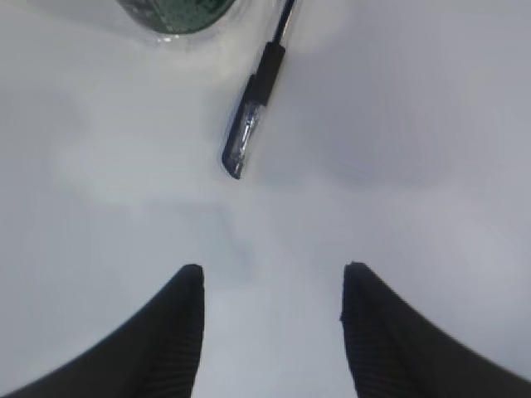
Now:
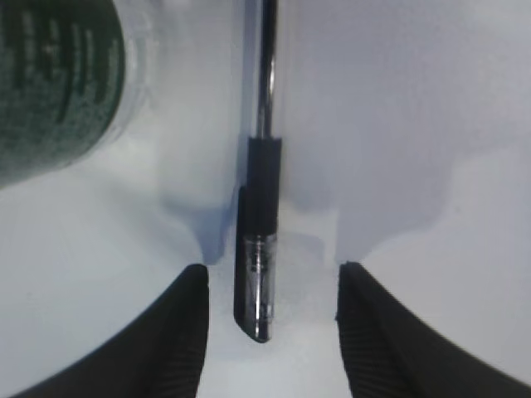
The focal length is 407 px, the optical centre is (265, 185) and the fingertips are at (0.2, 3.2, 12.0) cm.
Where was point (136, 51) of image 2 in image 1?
out of view
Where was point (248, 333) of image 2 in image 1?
[228, 170]
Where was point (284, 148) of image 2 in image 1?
[286, 56]
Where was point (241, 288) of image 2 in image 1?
[232, 137]
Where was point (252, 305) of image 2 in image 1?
[238, 149]
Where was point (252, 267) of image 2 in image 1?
[247, 122]
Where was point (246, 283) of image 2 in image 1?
[237, 134]
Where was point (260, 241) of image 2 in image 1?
[257, 107]
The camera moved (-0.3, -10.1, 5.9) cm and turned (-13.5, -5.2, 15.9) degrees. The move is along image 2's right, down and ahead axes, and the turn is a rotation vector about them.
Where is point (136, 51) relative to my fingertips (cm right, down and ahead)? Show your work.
Match in image 1: out of view, so can't triangulate
Estimated depth ~ 12.1 cm
Right of the camera = (x - centre x) * depth / focal length = (136 - 265) * 12.1 / 407 = -3.8 cm
Down from the camera = (y - centre y) * depth / focal length = (51 - 185) * 12.1 / 407 = -4.0 cm
Offset = (right, down, depth) - fingertips = (-3.8, -4.0, 12.1) - (0.2, 3.2, 12.0) = (-4.0, -7.2, 0.1) cm
Between the fingers? no
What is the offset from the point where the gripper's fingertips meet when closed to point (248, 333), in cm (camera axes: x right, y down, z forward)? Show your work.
Match in image 1: (228, 170)
Lens distortion: small
With the camera's turn undone = (228, 170) rotated by (13.5, 5.2, -15.9) degrees = (248, 79)
Shift in y = 79 - 333 = -254 px
Pixels from centre = 79 - 185 = -106 px
Depth = (focal length * move down - pixels from centre * move ahead) / shift = (407 * (-10.1) - (-106) * 5.9) / (-254) = (-4110.7 - (-625.4)) / (-254) = -3485.3 / (-254) = 13.7 cm
Right of the camera = (x - centre x) * depth / focal length = (248 - 265) * 13.7 / 407 = -0.6 cm
Down from the camera = (y - centre y) * depth / focal length = (333 - 185) * 13.7 / 407 = 5.0 cm
Offset = (right, down, depth) - fingertips = (-0.6, 5.0, 13.7) - (0.2, 3.2, 12.0) = (-0.8, 1.8, 1.7) cm
Between the fingers? no
